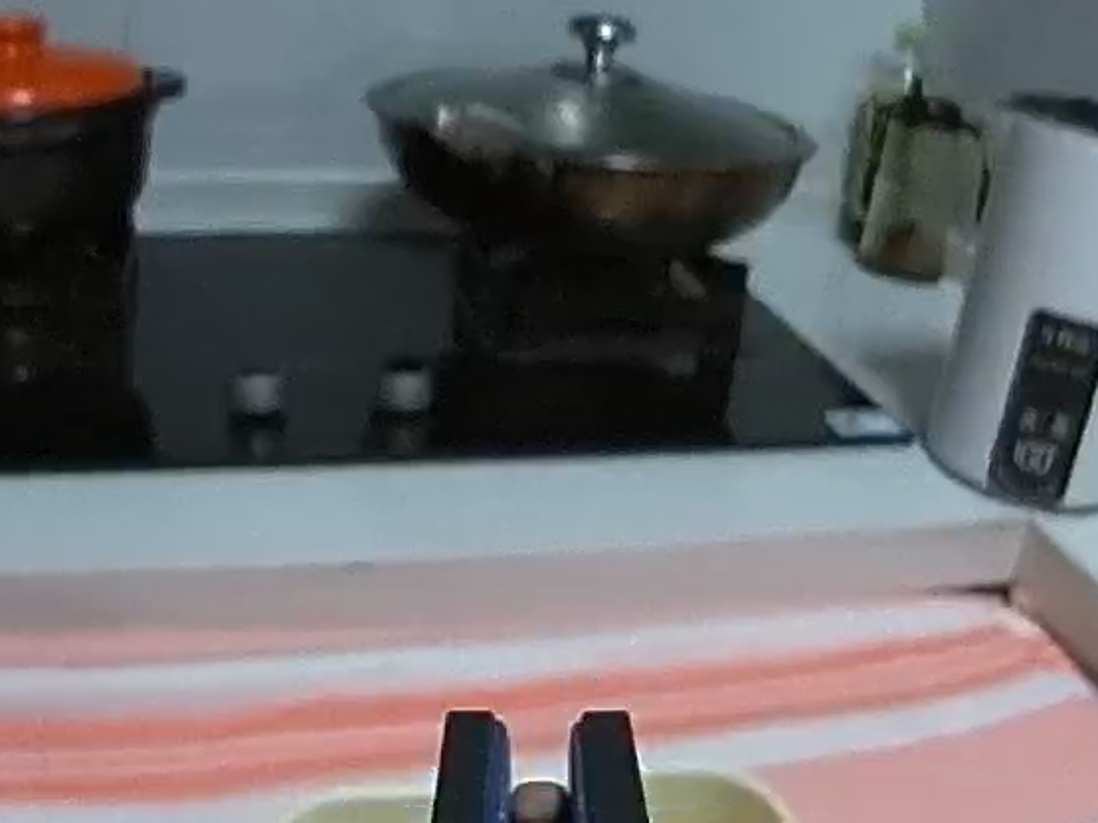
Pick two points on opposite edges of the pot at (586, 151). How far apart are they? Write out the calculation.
Physical size ≈ 30.7 cm
Opposite edges: (377, 115), (811, 148)
Size in the image = √((811 − 377)² + (148 − 115)²) = 435 px
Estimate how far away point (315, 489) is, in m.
0.674
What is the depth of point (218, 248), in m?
1.017
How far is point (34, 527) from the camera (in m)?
0.608
